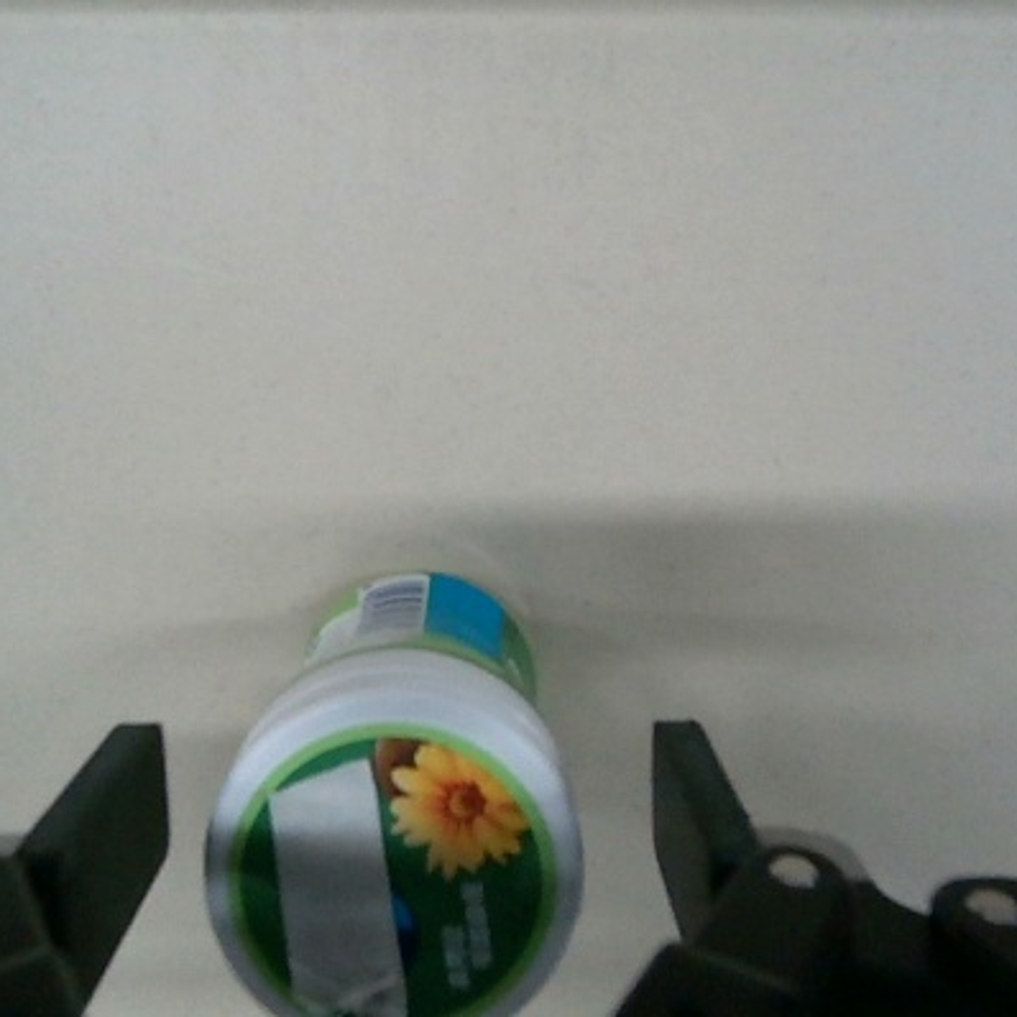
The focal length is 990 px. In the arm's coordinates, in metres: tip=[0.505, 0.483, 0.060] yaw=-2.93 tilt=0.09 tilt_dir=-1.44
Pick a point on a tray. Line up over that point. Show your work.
Tray: pixel (795, 315)
Spot straight below the gripper: (412, 743)
Offset right in the image ~ 0.082 m
Offset up in the image ~ 0.069 m
Image right, in the arm's axes = (cos(yaw), sin(yaw)) = (cos(-2.93), sin(-2.93)) = (-0.978, -0.210)
Image up, in the arm's axes = (-sin(yaw), cos(yaw)) = (0.210, -0.978)
Move = offset right * image right + offset up * image up = 0.082 * (-0.978, -0.210) + 0.069 * (0.210, -0.978) = (-0.066, -0.085) m
Goal = tip + move = (0.505, 0.483) + (-0.066, -0.085) = (0.439, 0.398) m
Distance to move = sqrt((-0.066)**2 + (-0.085)**2) = 0.108 m
Lined up already (within 0.02 m)? 0.108 >= 0.02, so no
